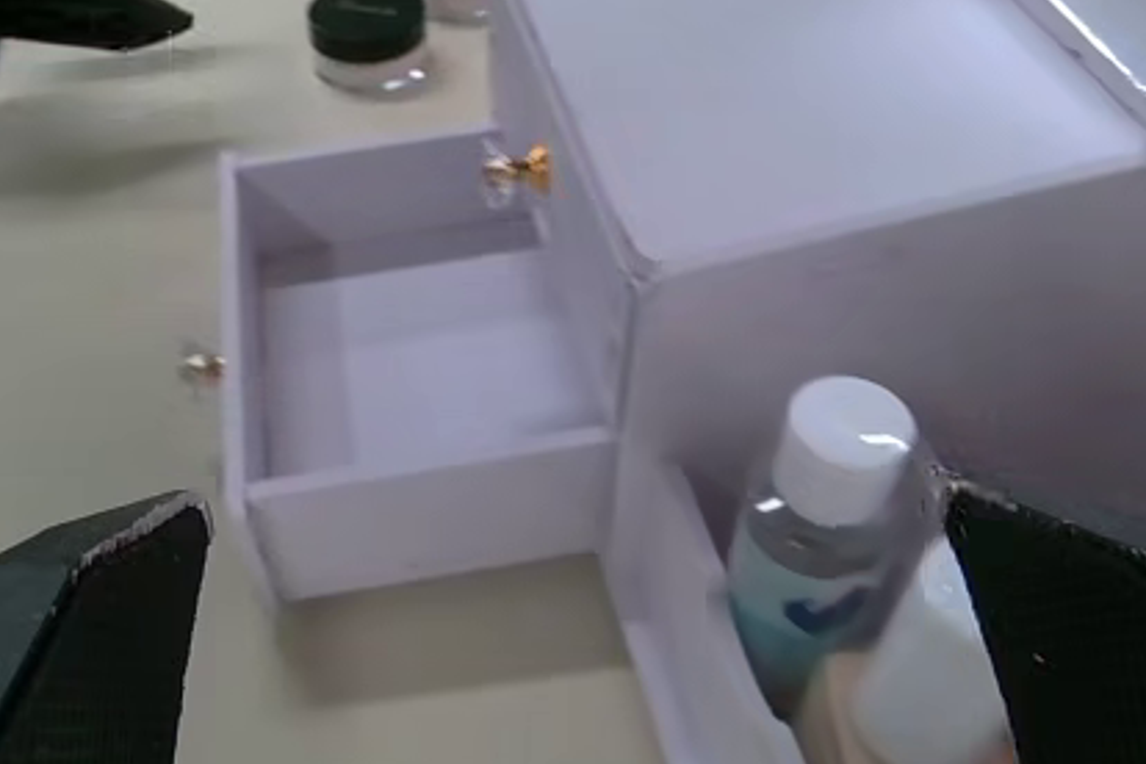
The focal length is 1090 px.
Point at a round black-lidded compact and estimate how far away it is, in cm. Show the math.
Pixel: (366, 23)
Edges: (311, 37), (424, 37)
Span in pixels = 424 - 311 = 113 px
Physical span ≈ 4.9 cm
Depth = focal length * physical span / span in pixels = 1090 * 4.9 / 113 = 47.3 cm
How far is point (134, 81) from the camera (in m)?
0.487
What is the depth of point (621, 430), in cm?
26.2
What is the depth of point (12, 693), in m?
0.063
